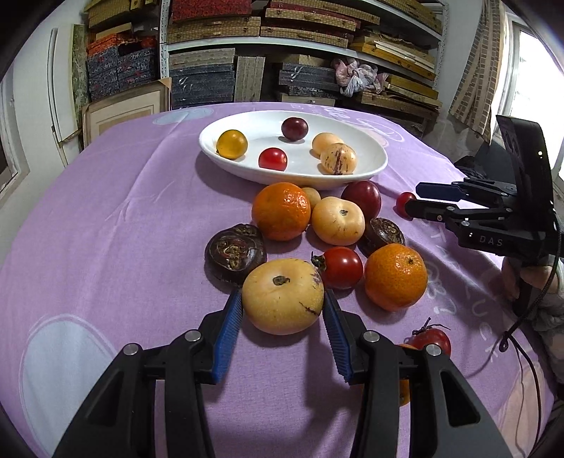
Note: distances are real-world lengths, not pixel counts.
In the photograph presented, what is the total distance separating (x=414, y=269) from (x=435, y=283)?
7.2 centimetres

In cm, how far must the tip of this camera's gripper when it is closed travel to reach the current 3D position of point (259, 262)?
2.7

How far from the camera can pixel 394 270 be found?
12.1 centimetres

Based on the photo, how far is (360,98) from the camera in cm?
106.2

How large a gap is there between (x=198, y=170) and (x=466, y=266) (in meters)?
0.341

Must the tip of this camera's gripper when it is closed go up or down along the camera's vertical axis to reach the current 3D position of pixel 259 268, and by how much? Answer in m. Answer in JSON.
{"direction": "up", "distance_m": 0.019}

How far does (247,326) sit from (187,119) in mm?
489

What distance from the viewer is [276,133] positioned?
33.4 centimetres

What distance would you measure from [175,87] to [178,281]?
1351 millimetres

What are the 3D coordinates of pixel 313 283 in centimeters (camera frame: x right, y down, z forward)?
(1.6, 2.2, 10.9)

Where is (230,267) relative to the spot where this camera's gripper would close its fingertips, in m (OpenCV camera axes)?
(-0.033, -0.017, 0.004)

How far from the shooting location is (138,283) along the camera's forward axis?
137 millimetres

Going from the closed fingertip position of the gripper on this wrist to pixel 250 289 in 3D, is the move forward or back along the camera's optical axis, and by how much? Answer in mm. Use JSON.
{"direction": "back", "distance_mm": 20}

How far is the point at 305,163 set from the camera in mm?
263

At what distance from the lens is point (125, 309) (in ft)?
0.395

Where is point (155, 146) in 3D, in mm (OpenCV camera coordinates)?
(-223, -165, 308)

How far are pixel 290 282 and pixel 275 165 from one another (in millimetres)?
146

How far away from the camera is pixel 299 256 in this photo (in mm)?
169

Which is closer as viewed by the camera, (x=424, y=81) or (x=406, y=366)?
(x=406, y=366)

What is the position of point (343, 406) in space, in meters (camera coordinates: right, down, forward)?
(0.035, 0.097, 0.095)

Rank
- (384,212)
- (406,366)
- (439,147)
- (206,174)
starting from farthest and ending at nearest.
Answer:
(439,147)
(206,174)
(384,212)
(406,366)

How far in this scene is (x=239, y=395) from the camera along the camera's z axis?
9.6 centimetres

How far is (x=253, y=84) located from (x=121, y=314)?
1371mm

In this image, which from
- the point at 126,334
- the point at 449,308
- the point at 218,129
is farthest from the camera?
the point at 218,129

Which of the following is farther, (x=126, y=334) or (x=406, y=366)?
(x=126, y=334)

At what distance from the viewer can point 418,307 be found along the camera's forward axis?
5.66 inches

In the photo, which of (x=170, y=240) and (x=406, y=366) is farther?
(x=170, y=240)
